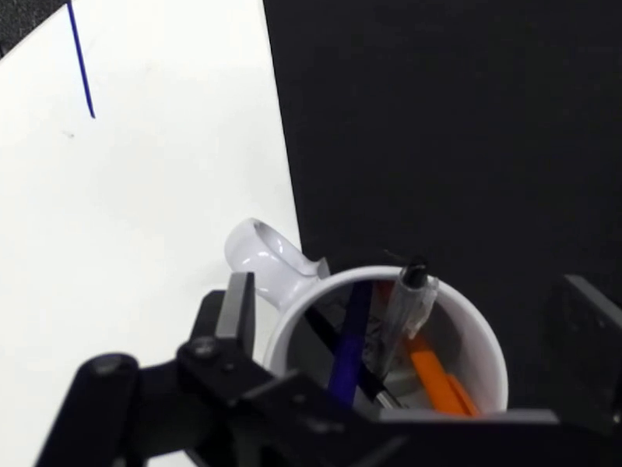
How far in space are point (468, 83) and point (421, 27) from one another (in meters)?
0.039

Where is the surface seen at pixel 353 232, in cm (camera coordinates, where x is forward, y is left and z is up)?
(28.9, -2.3, 0.1)

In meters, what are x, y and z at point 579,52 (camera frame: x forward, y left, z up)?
(0.283, -0.140, 0.095)

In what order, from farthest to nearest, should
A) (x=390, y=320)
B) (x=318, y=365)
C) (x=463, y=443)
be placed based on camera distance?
(x=318, y=365), (x=390, y=320), (x=463, y=443)

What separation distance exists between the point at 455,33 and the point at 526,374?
0.609ft

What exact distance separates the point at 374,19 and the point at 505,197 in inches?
4.63

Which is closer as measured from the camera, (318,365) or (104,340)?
(318,365)

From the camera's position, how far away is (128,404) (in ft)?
0.317

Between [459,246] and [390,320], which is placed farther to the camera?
[459,246]

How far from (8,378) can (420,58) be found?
0.952 feet

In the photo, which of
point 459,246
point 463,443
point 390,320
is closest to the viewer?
point 463,443

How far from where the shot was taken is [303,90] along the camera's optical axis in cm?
28.6

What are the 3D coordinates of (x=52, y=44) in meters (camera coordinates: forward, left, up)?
(0.288, 0.142, 0.104)

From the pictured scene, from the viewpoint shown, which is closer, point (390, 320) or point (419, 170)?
point (390, 320)

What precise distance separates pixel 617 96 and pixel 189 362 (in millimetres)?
272

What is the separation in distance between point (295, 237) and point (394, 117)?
8.3 centimetres

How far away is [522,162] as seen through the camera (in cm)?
28.6

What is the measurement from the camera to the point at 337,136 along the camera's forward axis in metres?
0.287

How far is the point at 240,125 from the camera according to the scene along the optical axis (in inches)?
11.35

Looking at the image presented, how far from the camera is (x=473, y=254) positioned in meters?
0.289

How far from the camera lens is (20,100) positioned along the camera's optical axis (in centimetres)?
29.0

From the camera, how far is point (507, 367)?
0.292 metres

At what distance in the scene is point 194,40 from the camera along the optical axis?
0.286 metres
